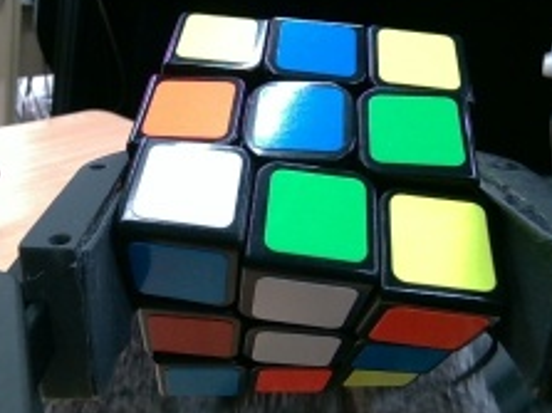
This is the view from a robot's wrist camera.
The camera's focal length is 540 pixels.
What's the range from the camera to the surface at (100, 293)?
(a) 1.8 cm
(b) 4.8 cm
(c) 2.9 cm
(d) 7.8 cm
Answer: d
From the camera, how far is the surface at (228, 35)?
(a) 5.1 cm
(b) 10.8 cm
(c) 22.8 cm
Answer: b
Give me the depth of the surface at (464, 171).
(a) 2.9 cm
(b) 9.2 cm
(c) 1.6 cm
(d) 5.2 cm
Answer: b
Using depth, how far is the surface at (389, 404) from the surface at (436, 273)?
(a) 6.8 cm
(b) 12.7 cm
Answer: a
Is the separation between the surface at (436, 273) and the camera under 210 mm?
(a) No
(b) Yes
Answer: b
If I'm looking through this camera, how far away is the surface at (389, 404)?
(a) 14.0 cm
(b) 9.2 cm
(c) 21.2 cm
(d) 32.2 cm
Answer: a
